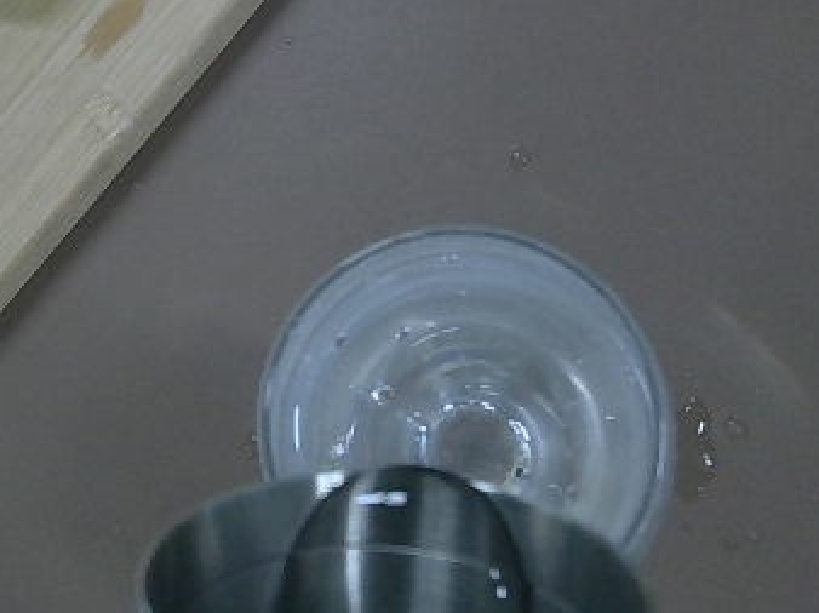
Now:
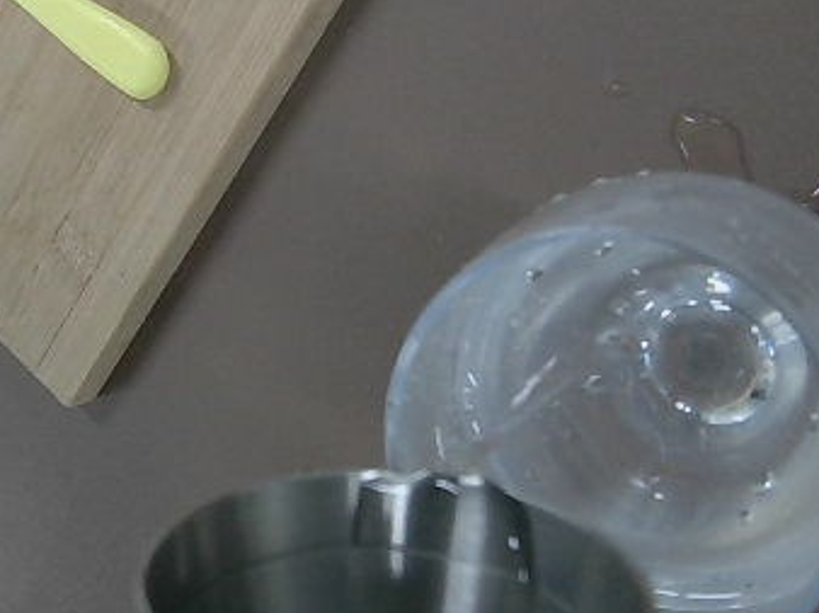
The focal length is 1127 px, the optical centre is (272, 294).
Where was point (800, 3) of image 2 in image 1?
[525, 202]
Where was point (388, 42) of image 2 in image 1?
[171, 198]
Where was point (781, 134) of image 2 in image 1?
hidden
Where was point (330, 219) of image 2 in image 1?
[97, 357]
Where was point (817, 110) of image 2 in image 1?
hidden
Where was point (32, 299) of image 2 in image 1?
out of view
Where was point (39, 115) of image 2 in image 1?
out of view
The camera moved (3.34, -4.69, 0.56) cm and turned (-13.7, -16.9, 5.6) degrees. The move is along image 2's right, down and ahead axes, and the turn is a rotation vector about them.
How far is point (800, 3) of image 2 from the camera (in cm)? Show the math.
In image 1: (525, 202)
Lens distortion: small
With the camera's turn undone = (525, 202) rotated by (13.7, 16.9, -5.6) degrees = (912, -160)
Parallax in y = -160 - 3 = -163 px
Pixels from centre = -160 - 294 = -454 px
Depth = (focal length × move down - pixels from centre × move ahead) / parallax = (1127 × (-4.69) - (-454) × 0.56) / (-163) = (-5285.63 - (-254.24)) / (-163) = -5031.39 / (-163) = 30.9 cm
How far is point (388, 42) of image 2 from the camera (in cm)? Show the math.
In image 1: (171, 198)
Lens distortion: small
With the camera's turn undone = (171, 198) rotated by (13.7, 16.9, -5.6) degrees = (488, -96)
Parallax in y = -96 - 42 = -138 px
Pixels from centre = -96 - 294 = -390 px
Depth = (focal length × move down - pixels from centre × move ahead) / parallax = (1127 × (-4.69) - (-390) × 0.56) / (-138) = (-5285.63 - (-218.4)) / (-138) = -5067.23 / (-138) = 36.7 cm
